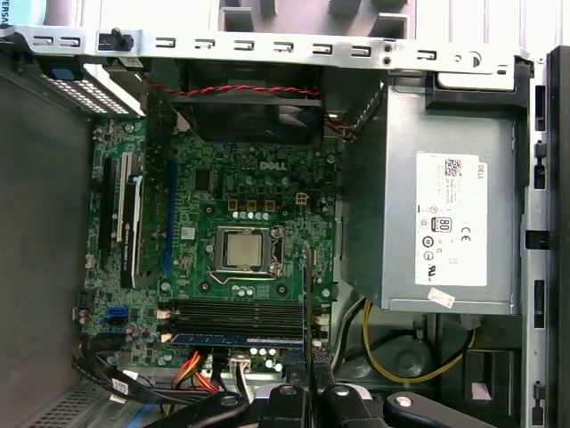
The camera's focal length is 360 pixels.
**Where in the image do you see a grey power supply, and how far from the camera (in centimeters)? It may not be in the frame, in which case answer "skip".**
(446,224), 21cm

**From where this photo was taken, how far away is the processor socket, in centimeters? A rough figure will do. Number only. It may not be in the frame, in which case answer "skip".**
34

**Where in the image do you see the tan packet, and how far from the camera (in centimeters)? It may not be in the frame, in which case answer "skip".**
skip

